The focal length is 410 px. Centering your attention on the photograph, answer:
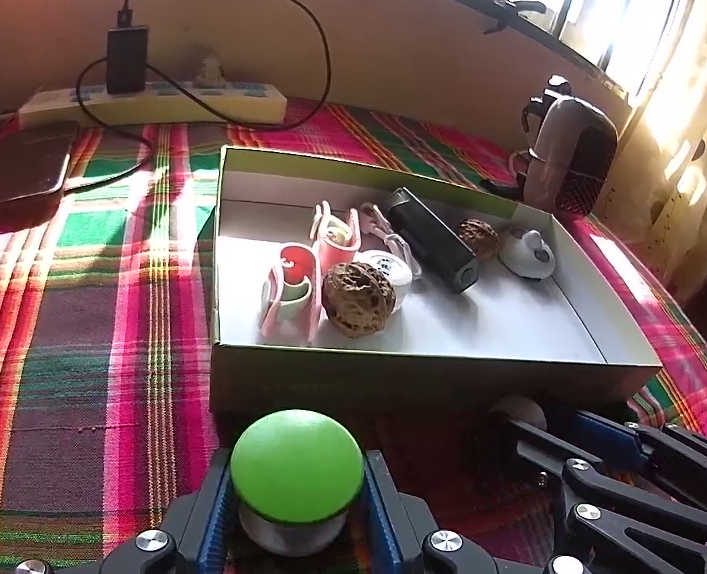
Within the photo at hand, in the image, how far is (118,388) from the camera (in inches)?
4.92

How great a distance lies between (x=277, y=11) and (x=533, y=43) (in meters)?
0.373

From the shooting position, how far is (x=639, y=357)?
0.207 m

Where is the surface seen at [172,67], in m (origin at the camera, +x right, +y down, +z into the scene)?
(-0.197, -0.268, 0.404)

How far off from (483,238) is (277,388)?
0.566 feet

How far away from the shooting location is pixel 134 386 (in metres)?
0.128

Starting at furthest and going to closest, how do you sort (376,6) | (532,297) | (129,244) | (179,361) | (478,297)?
1. (376,6)
2. (532,297)
3. (478,297)
4. (129,244)
5. (179,361)

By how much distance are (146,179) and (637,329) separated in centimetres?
32.4

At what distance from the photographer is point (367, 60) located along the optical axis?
0.481 meters

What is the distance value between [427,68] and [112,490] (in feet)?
1.894

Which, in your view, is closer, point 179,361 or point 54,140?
point 179,361

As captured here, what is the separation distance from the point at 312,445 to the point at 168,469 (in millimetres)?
51

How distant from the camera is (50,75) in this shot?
0.339 meters

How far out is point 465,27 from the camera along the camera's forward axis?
18.68 inches

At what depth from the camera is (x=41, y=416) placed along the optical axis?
0.106 m

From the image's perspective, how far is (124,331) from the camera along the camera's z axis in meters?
0.146

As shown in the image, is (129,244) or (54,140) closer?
(129,244)

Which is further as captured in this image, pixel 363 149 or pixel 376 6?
pixel 376 6

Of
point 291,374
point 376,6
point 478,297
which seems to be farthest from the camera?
point 376,6

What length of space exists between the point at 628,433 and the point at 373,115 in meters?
0.475

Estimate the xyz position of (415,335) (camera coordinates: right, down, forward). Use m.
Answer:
(0.029, 0.022, 0.190)

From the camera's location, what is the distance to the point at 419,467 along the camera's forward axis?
0.138 meters

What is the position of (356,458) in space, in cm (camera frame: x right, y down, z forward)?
(0.1, 4.4, 9.9)
